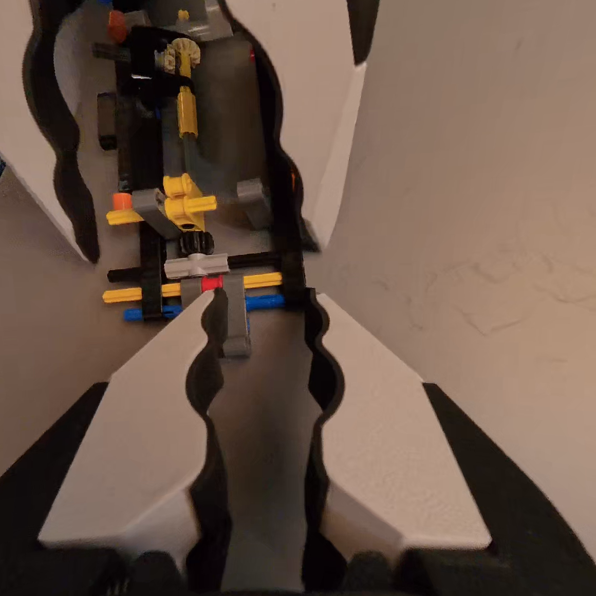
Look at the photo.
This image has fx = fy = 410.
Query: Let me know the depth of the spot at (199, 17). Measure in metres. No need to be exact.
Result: 0.19 metres
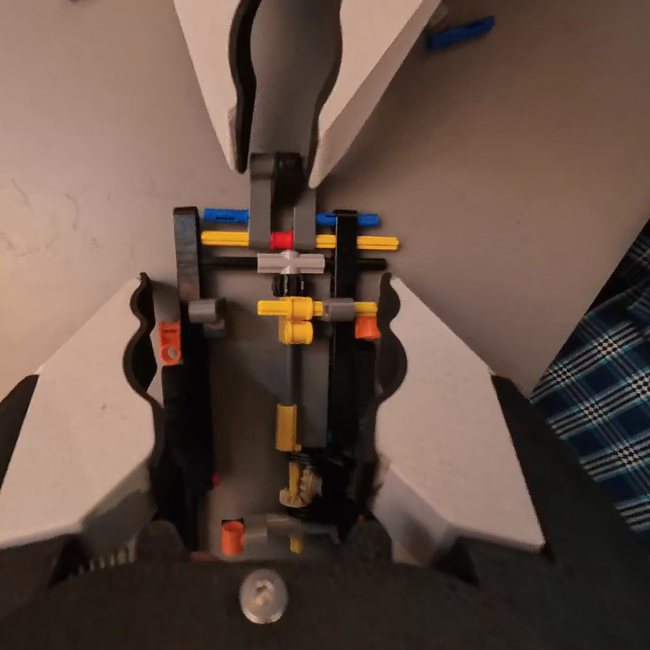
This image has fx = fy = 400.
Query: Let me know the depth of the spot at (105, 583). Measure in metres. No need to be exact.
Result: 0.05 metres
